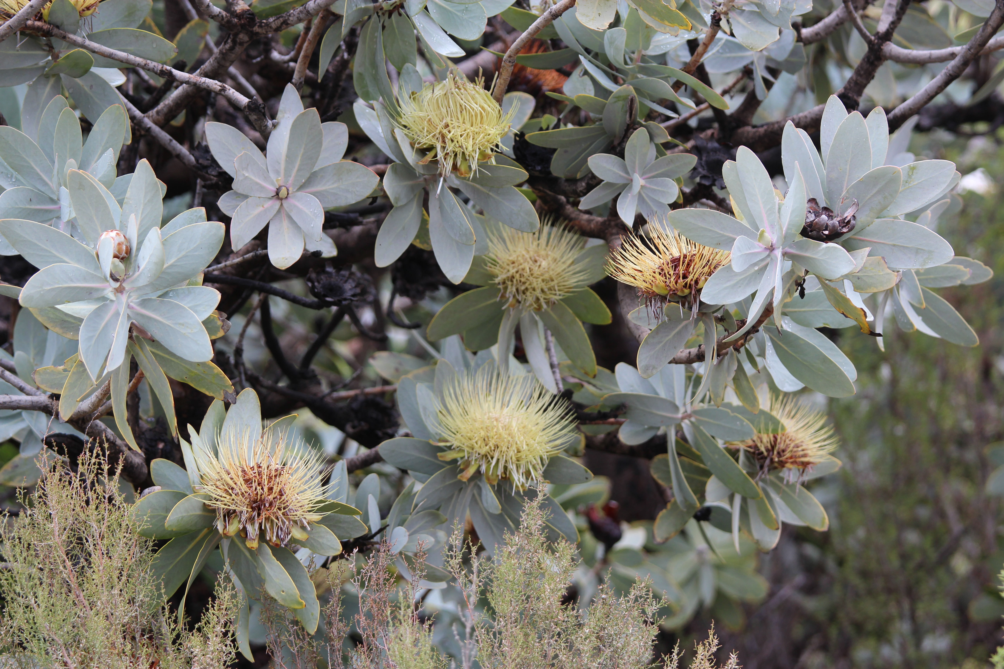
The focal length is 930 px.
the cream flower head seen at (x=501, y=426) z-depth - 65 cm.
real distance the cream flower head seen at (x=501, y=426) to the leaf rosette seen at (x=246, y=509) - 18 cm.
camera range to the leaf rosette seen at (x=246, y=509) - 57 cm.
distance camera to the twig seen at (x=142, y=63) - 61 cm.
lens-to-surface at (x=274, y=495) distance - 57 cm.
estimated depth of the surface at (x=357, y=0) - 63 cm.
